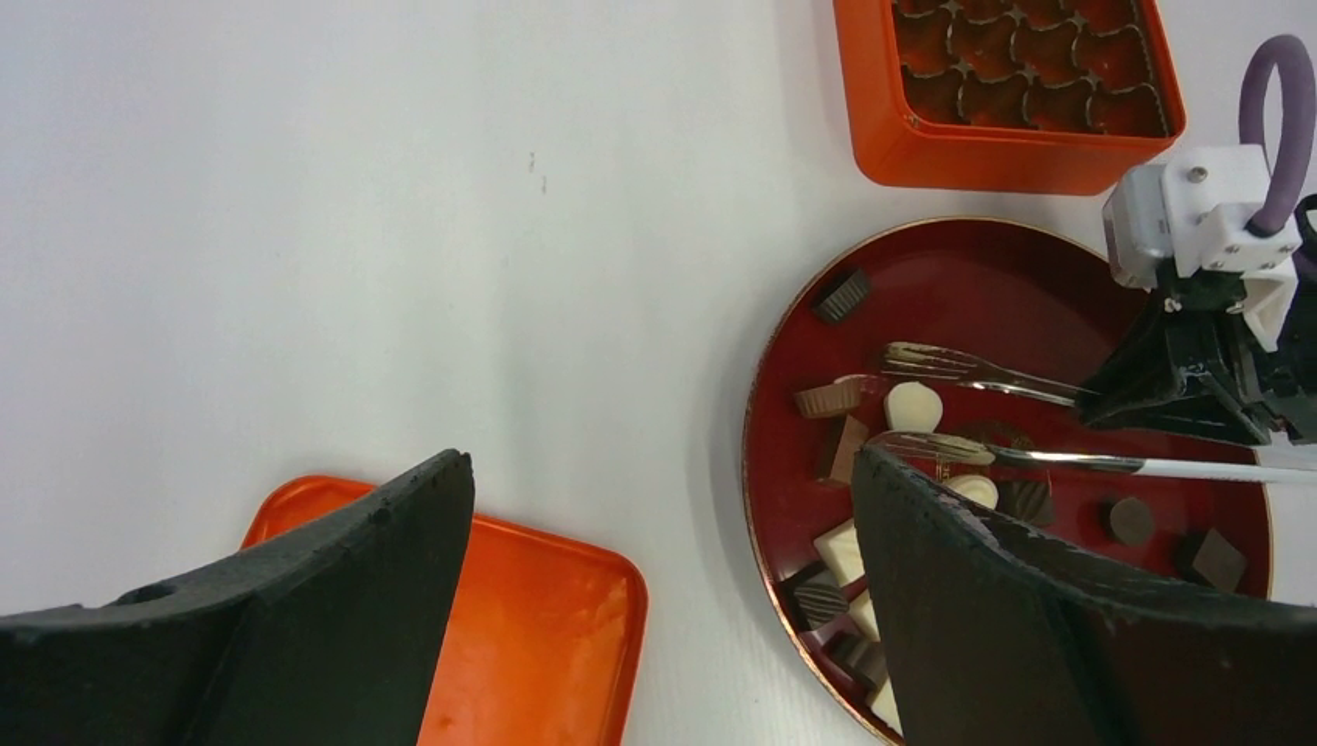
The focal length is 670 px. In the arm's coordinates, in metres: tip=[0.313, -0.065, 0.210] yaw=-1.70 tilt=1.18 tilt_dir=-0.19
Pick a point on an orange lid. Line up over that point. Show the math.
Orange lid: pixel (545, 625)
Spot straight below the gripper: (612, 527)
Gap right in the picture ≈ -0.031 m
Gap up in the picture ≈ -0.045 m
Picture right, in the arm's axes = (cos(yaw), sin(yaw)) = (cos(-1.70), sin(-1.70)) = (-0.129, -0.992)
Picture up, in the arm's axes = (-sin(yaw), cos(yaw)) = (0.992, -0.129)
Move = gap right × picture right + gap up × picture up = -0.031 × (-0.129, -0.992) + (-0.045) × (0.992, -0.129) = (-0.041, 0.037) m
Goal = tip + move = (0.313, -0.065) + (-0.041, 0.037) = (0.272, -0.028) m
Length of the move = √((-0.041)² + 0.037²) = 0.055 m
Lined up already (within 0.02 m)? 0.055 ≥ 0.02, so no
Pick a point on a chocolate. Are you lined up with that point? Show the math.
Chocolate: pixel (1209, 560)
Spot straight below the gripper: (612, 527)
Gap right in the picture ≈ 0.323 m
Gap up in the picture ≈ -0.021 m
Picture right, in the arm's axes = (cos(yaw), sin(yaw)) = (cos(-1.70), sin(-1.70)) = (-0.129, -0.992)
Picture up, in the arm's axes = (-sin(yaw), cos(yaw)) = (0.992, -0.129)
Move = gap right × picture right + gap up × picture up = 0.323 × (-0.129, -0.992) + (-0.021) × (0.992, -0.129) = (-0.062, -0.318) m
Goal = tip + move = (0.313, -0.065) + (-0.062, -0.318) = (0.251, -0.383) m
Length of the move = √((-0.062)² + (-0.318)²) = 0.324 m
Lined up (within 0.02 m)? 0.324 ≥ 0.02, so no
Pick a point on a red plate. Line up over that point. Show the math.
Red plate: pixel (994, 291)
Spot straight below the gripper: (612, 527)
Gap right in the picture ≈ 0.229 m
Gap up in the picture ≈ 0.139 m
Picture right, in the arm's axes = (cos(yaw), sin(yaw)) = (cos(-1.70), sin(-1.70)) = (-0.129, -0.992)
Picture up, in the arm's axes = (-sin(yaw), cos(yaw)) = (0.992, -0.129)
Move = gap right × picture right + gap up × picture up = 0.229 × (-0.129, -0.992) + 0.139 × (0.992, -0.129) = (0.108, -0.245) m
Goal = tip + move = (0.313, -0.065) + (0.108, -0.245) = (0.421, -0.310) m
Length of the move = √(0.108² + (-0.245)²) = 0.268 m
Lined up already (within 0.02 m)? 0.268 ≥ 0.02, so no
